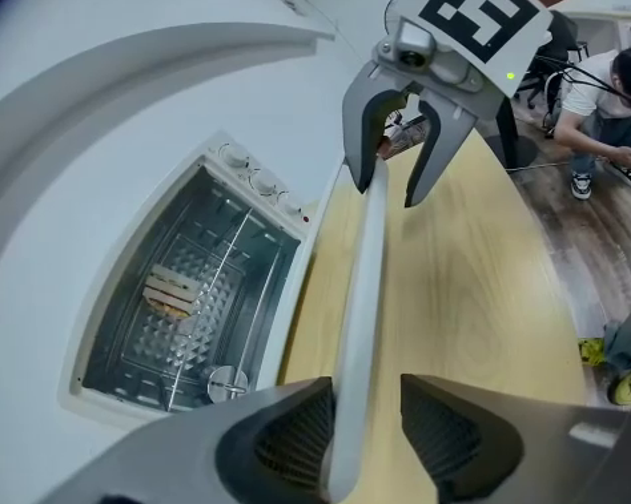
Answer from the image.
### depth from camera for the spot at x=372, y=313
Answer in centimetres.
It's 10.7 cm away.

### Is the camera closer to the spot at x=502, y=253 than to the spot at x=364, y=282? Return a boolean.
false

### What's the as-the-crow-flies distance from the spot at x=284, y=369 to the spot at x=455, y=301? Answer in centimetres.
approx 26.3 cm

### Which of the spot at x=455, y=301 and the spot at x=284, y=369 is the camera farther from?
The spot at x=284, y=369 is further away.

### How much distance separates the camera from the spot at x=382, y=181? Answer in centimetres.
Roughly 18.4 cm.

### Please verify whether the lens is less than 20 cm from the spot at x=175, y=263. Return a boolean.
false

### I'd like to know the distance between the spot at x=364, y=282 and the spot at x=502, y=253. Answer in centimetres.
They're about 15.4 cm apart.

